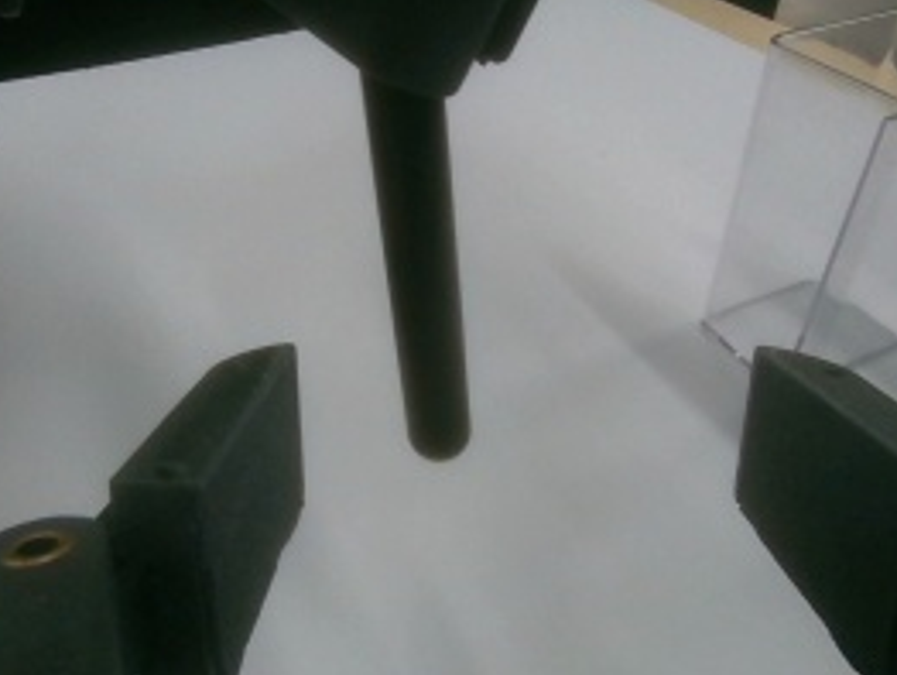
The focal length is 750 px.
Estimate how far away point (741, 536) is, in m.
0.204
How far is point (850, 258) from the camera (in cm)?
19.8
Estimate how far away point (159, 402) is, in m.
0.247
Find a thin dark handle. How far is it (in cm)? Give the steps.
Position in the image: (415, 262)
Edges: (388, 268), (456, 260)
Apparent span = sqrt((456 - 388)**2 + (268 - 260)**2) = 68 px
Physical span ~ 1.1 cm
Distance from the camera = focal length * physical span / apparent span = 750 * 1.1 / 68 = 12.1 cm
